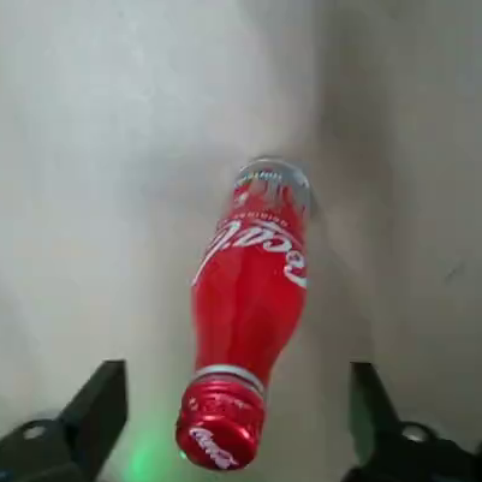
<question>Is the slim red bottle at (248, 290) within a radius of 60 mm around the gripper fingertips?</question>
<answer>Yep.</answer>
<question>Is the cap within a radius of 35 mm around the gripper fingertips?</question>
<answer>Yep.</answer>
